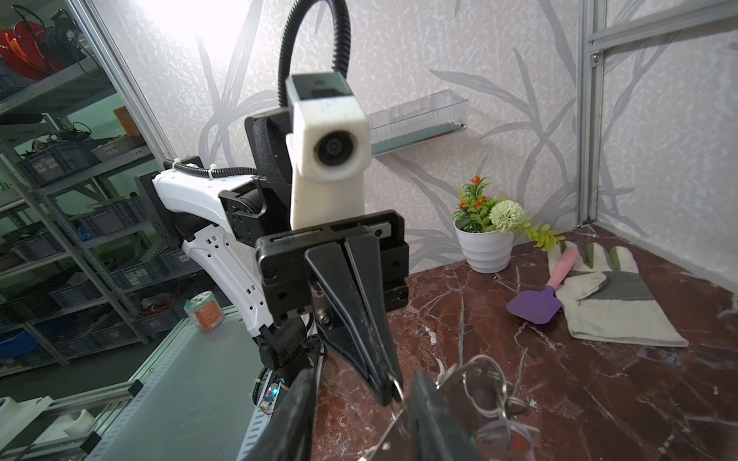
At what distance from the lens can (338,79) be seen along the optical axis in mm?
125

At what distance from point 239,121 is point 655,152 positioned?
0.907 metres

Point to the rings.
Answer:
(483, 379)

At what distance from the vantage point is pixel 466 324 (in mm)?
520

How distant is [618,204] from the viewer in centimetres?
62.3

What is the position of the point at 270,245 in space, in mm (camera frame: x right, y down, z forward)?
(-54, 7, 158)

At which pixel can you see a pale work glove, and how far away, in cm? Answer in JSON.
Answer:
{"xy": [611, 299], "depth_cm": 46.1}

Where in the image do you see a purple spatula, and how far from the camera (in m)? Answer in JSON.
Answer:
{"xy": [535, 305], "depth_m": 0.489}

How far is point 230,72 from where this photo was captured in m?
0.616

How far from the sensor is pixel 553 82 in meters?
0.609

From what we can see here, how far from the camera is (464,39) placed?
0.583m

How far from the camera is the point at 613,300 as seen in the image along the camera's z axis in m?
0.457

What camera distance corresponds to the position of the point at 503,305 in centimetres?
53.3

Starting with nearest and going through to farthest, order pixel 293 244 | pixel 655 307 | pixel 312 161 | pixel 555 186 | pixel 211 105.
1. pixel 312 161
2. pixel 293 244
3. pixel 655 307
4. pixel 211 105
5. pixel 555 186

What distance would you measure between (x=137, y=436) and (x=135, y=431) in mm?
20

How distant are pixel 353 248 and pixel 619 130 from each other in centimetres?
74.5

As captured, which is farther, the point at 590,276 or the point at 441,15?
the point at 441,15

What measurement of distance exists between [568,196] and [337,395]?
75.1 cm

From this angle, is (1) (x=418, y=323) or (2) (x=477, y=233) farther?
(2) (x=477, y=233)

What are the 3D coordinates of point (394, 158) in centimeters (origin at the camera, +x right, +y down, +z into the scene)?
(9.1, -18.3, 68.6)
